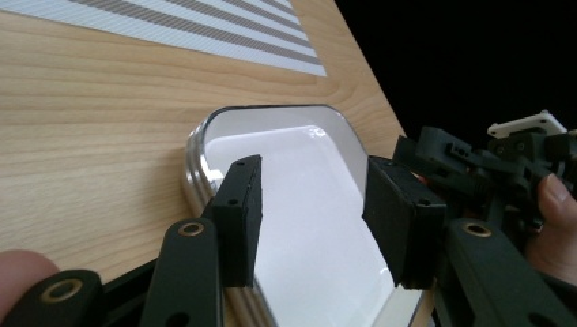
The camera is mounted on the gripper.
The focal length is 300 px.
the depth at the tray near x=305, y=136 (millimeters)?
226 mm
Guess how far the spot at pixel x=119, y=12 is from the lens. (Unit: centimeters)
16.1 cm
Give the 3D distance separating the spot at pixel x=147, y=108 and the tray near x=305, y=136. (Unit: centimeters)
11.4 cm
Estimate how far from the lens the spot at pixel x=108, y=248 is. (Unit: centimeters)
11.2 cm
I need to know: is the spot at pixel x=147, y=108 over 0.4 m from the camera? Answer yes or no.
no
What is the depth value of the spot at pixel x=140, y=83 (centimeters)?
15.3 cm
